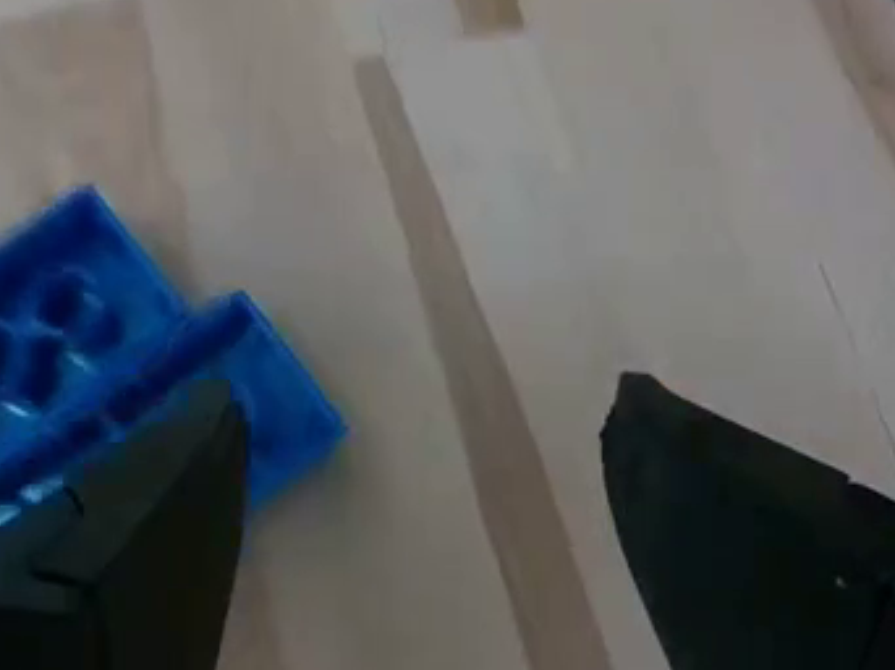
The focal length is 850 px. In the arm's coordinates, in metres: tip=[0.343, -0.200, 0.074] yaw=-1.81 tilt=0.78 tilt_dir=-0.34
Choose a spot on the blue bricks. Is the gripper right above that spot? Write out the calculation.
Blue bricks: pixel (24, 354)
Where the gripper would land: (368, 497)
Gap right in the picture ≈ -0.062 m
Gap up in the picture ≈ 0.019 m
Picture right, in the arm's axes = (cos(yaw), sin(yaw)) = (cos(-1.81), sin(-1.81)) = (-0.237, -0.972)
Picture up, in the arm's axes = (-sin(yaw), cos(yaw)) = (0.972, -0.237)
Move = gap right × picture right + gap up × picture up = -0.062 × (-0.237, -0.972) + 0.019 × (0.972, -0.237) = (0.033, 0.056) m
Target = tip + move = (0.343, -0.200) + (0.033, 0.056) = (0.376, -0.144) m
Length of the move = √(0.033² + 0.056²) = 0.065 m
Lined up (within 0.02 m)? 0.065 ≥ 0.02, so no
